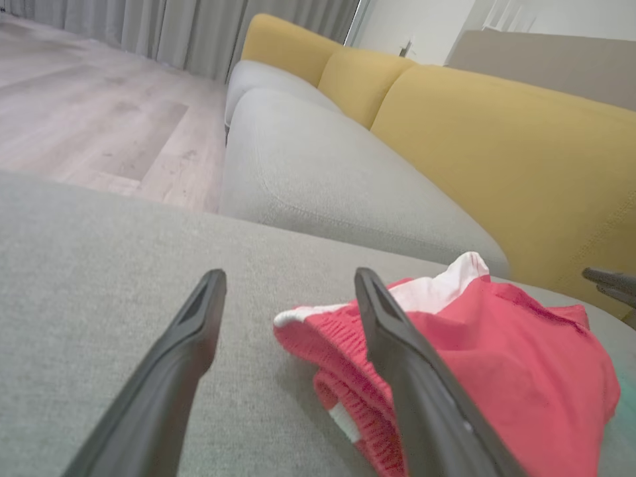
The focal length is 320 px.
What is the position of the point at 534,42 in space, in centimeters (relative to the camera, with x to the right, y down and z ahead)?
(78.3, -71.4, 123.9)

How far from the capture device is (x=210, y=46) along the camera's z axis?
302.8 cm

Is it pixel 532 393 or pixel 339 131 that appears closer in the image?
pixel 532 393

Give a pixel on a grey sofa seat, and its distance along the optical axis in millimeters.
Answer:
(315, 172), 596 millimeters

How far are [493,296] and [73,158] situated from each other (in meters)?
1.222

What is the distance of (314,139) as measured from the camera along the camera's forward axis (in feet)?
2.562

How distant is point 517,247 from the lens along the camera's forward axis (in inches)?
29.10

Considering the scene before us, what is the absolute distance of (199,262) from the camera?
23.2 centimetres

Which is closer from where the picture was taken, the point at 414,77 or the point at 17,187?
the point at 17,187

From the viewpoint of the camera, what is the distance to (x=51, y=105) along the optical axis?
126.9 cm

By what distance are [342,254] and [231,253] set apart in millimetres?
124

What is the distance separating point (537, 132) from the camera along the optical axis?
776mm

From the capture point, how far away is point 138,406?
5.5 centimetres

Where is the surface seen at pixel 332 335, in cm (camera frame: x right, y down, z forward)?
(0.6, 4.5, 15.0)

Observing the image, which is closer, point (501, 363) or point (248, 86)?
point (501, 363)

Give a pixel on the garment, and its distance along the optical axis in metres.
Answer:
(513, 370), 0.201 metres

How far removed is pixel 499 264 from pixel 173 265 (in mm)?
636

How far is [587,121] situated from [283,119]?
67.2 centimetres

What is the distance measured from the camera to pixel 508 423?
0.595ft
